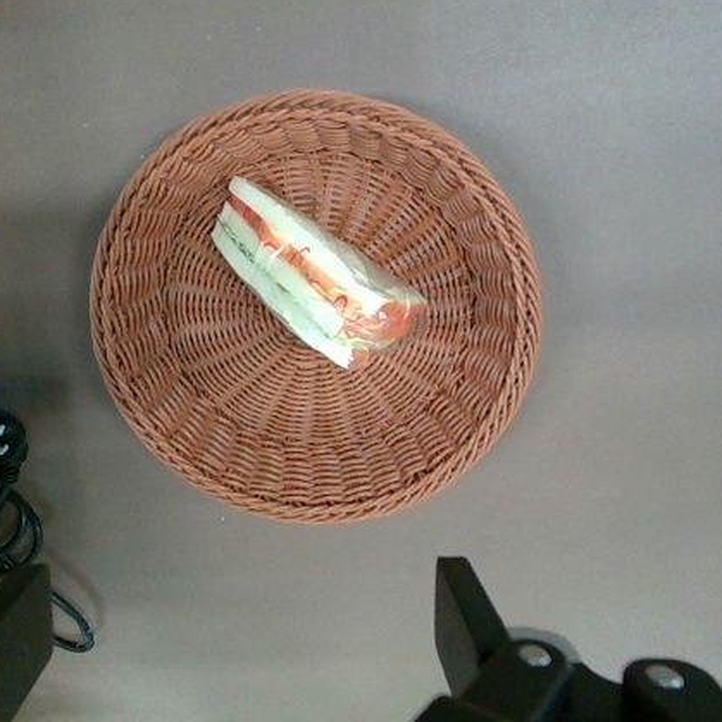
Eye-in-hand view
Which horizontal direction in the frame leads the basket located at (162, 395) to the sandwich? right
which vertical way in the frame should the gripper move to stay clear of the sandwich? down
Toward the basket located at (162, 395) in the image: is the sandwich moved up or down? down
